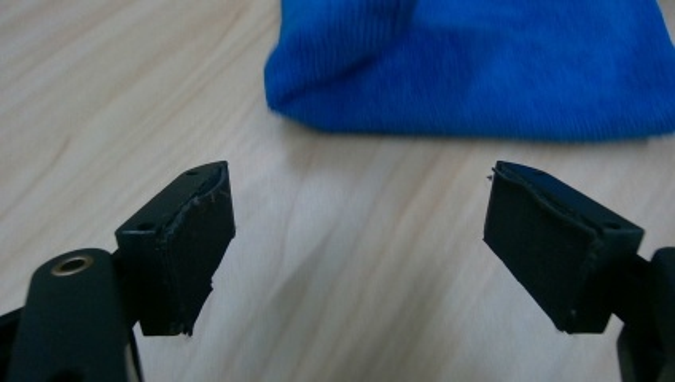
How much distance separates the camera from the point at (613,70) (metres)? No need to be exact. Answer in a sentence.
From the viewpoint of this photo, the point at (613,70) is 0.15 metres away.
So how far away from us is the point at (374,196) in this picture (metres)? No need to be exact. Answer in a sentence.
The camera is separated from the point at (374,196) by 0.14 metres.
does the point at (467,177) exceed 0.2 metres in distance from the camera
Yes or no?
no
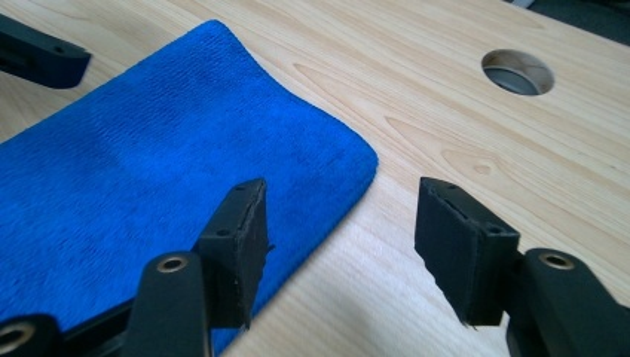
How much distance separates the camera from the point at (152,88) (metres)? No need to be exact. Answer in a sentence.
From the viewpoint of this photo, the point at (152,88) is 0.18 metres away.
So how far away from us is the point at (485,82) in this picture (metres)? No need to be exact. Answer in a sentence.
The camera is separated from the point at (485,82) by 0.22 metres.
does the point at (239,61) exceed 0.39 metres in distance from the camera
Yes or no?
no
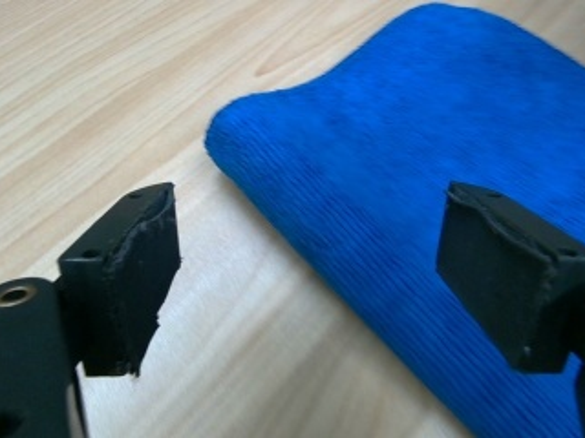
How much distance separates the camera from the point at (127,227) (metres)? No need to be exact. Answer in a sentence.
From the viewpoint of this photo, the point at (127,227) is 0.08 metres away.
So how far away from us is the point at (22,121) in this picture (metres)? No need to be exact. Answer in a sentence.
The camera is separated from the point at (22,121) by 0.18 metres.
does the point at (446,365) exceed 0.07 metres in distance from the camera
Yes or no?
yes
